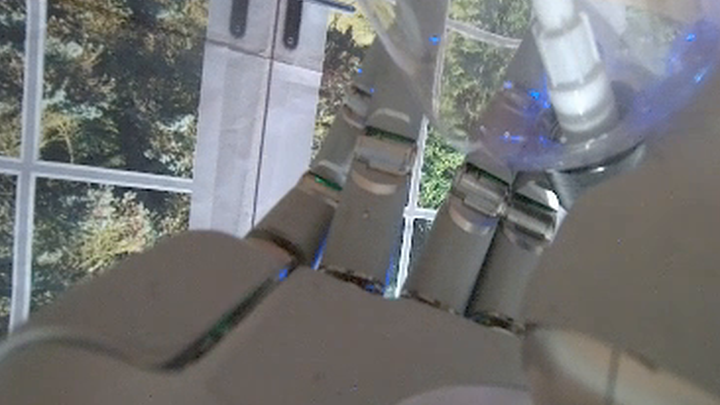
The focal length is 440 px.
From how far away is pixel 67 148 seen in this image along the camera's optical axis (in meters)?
0.44

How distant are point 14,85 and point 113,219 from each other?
119 millimetres

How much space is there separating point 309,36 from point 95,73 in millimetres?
180

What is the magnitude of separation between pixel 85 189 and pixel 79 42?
0.378 ft

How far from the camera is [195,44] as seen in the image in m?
0.44

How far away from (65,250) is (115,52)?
166mm

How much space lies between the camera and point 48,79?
1.414 ft

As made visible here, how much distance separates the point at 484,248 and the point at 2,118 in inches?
17.80

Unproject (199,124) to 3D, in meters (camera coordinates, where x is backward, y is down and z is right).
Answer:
(-0.456, -0.067, -0.141)

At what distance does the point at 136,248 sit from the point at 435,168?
30.1 centimetres

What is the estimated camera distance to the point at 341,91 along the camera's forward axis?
0.47 meters

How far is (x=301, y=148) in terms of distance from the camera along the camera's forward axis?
1.565 ft

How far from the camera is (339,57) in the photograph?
467 mm

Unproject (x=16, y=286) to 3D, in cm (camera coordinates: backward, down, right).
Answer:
(-45.6, 6.6, -28.2)

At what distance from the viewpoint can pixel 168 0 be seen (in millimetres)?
433

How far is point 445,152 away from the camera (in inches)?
20.00

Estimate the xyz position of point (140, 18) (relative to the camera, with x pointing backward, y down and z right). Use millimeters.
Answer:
(-433, -147, -181)

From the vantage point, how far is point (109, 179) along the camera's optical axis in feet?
1.48
